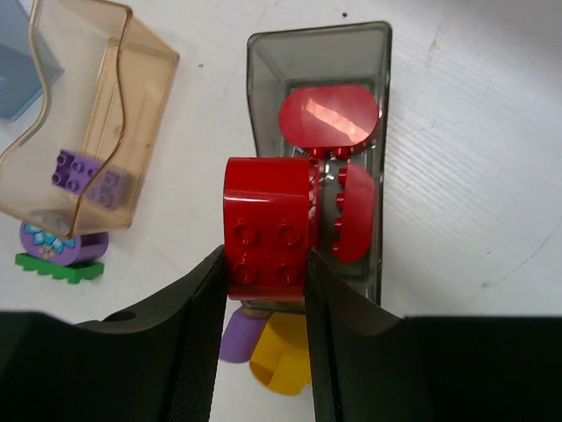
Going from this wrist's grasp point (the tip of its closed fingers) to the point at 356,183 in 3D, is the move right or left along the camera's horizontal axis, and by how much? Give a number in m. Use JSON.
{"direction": "right", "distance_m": 0.053}

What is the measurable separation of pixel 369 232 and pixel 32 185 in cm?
26.1

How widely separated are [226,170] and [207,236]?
15.8 cm

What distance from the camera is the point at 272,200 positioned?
0.407 feet

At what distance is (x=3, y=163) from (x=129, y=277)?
12.6cm

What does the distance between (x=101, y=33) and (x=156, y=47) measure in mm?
65

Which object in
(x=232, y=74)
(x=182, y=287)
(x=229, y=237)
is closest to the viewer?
(x=182, y=287)

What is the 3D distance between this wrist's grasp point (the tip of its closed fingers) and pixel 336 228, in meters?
0.08

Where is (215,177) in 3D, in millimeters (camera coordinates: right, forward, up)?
(-52, 275, 31)

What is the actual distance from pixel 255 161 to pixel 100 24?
0.771 feet

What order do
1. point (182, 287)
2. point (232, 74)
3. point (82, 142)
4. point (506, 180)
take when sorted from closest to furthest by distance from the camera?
point (182, 287) → point (506, 180) → point (232, 74) → point (82, 142)

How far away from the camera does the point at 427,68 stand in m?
0.23

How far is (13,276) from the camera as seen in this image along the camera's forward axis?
33.1cm

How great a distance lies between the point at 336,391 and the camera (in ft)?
0.22

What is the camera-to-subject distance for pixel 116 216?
280 mm

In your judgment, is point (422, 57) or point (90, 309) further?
point (90, 309)

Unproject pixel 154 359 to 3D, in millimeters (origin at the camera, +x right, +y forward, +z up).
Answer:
(-23, 61, -26)

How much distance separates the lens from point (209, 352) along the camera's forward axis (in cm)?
10.5

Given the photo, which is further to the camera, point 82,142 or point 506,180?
point 82,142

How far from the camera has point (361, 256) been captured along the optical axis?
218mm

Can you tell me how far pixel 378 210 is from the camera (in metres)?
0.21

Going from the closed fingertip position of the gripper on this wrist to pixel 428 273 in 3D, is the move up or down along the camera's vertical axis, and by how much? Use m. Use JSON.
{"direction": "down", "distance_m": 0.023}

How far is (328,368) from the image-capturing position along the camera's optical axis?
0.219 ft

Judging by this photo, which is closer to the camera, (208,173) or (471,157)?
(471,157)

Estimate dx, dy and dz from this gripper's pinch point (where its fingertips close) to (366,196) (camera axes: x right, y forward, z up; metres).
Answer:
(0.059, 0.063, 0.029)

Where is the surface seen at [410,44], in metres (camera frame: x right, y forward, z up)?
(0.089, 0.235, 0.118)

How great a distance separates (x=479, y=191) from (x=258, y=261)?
174mm
